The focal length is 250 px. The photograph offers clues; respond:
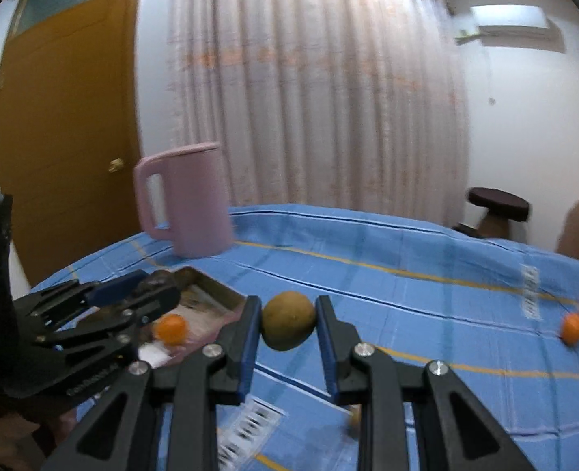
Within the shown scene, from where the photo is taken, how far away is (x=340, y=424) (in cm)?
16.0

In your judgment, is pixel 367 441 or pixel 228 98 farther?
pixel 228 98

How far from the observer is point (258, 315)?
0.341 ft

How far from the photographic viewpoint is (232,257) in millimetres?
462

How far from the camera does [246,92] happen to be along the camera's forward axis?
39.00 inches

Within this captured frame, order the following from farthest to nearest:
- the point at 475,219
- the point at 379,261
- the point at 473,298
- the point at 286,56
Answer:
the point at 475,219, the point at 286,56, the point at 379,261, the point at 473,298

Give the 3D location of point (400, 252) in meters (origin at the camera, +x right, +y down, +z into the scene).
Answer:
(0.179, 0.028, 0.374)

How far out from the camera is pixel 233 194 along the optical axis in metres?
1.12

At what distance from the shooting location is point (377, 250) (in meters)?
0.40

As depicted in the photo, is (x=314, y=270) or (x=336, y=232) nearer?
(x=314, y=270)

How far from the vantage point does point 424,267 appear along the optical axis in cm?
34.6

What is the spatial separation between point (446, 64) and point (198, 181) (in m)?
2.37

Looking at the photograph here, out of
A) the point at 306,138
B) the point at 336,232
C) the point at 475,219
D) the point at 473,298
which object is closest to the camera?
the point at 473,298

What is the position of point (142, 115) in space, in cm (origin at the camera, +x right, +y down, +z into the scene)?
(-66.3, -54.9, 88.4)

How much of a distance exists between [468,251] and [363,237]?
184 millimetres

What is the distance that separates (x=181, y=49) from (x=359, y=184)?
3.941 feet

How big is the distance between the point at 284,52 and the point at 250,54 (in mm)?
176

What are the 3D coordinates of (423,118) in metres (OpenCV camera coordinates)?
(1.034, -0.909, 1.561)

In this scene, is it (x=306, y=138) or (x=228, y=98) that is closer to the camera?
(x=228, y=98)

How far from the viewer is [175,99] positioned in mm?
822

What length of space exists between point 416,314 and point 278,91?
1.10m

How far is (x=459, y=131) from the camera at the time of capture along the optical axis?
177.1 cm

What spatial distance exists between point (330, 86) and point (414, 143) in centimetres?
81.9
